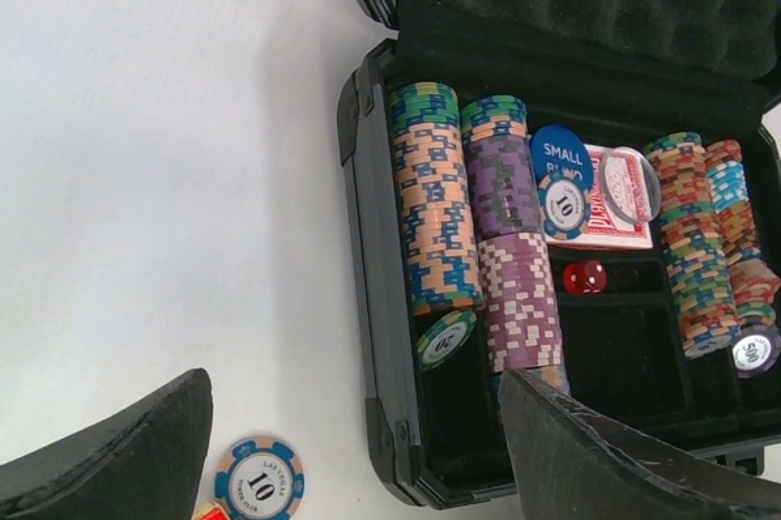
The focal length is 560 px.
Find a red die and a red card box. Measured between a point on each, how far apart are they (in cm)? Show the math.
Red die: pixel (585, 275), depth ≈ 32.3 cm
Red card box: pixel (613, 230), depth ≈ 33.8 cm
Gap across the image ≈ 3.6 cm
Depth gap = 33.8 − 32.3 = 1.5 cm
Distance = √(gap across the image² + depth gap²) = √(3.6² + 1.5²) = 3.9 cm
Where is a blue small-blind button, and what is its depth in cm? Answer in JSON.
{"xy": [562, 154], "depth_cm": 32.6}
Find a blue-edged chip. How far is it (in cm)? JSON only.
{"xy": [259, 482], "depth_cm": 24.6}
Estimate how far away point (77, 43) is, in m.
0.25
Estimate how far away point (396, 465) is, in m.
0.24
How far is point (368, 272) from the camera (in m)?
0.26
